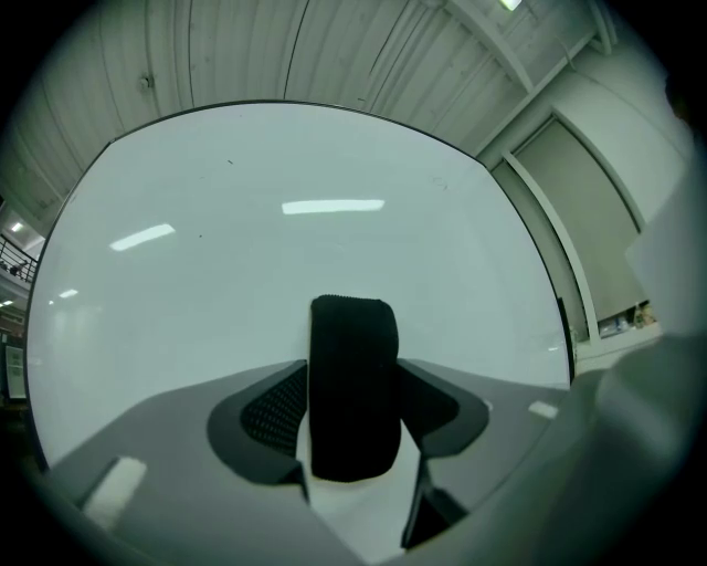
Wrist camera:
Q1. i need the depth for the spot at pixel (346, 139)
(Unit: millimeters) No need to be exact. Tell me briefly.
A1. Looks like 199 mm.

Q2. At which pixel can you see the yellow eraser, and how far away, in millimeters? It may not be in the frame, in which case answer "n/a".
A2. n/a

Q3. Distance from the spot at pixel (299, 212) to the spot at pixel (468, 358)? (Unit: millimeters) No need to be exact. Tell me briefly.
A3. Roughly 208 mm in a straight line.

